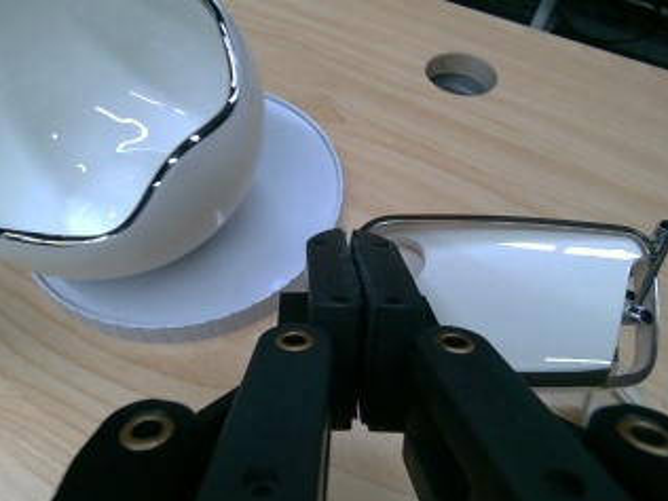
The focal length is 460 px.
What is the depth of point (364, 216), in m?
0.25
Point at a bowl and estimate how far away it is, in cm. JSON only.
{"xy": [72, 113], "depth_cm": 22.3}
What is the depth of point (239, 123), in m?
0.17
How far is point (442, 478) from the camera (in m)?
0.07
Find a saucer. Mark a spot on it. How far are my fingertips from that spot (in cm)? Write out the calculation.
Where the fingertips would meet: at (346, 280), depth ≈ 11.2 cm
Saucer: at (206, 294), depth ≈ 20.6 cm
Forward = object depth − fingertip depth = 20.6 − 11.2 = 9.4 cm
Right of the fingertips ≈ -5.5 cm
Down from the fingertips ≈ 1.2 cm
Total distance = √(forward² + right² + down²) = √(9.4² + (-5.5)² + 1.2²) = 11.0 cm
